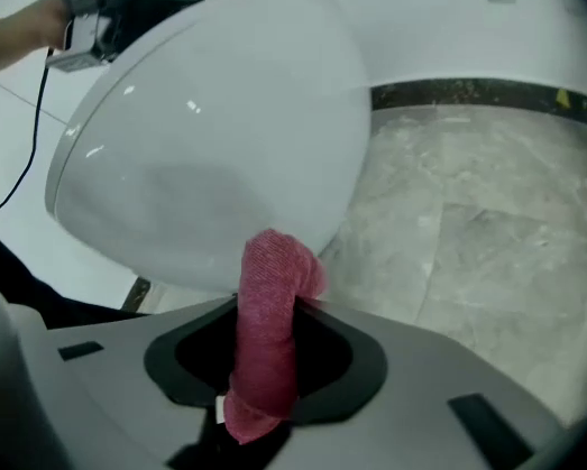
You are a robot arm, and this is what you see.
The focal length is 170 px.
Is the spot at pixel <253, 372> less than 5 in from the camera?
Yes
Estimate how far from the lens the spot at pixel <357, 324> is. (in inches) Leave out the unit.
2.9
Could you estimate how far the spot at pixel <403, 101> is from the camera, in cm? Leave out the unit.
44.3
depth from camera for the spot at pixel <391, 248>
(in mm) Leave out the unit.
322
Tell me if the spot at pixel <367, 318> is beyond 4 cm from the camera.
Yes
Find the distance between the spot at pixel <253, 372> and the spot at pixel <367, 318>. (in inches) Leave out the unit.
2.8
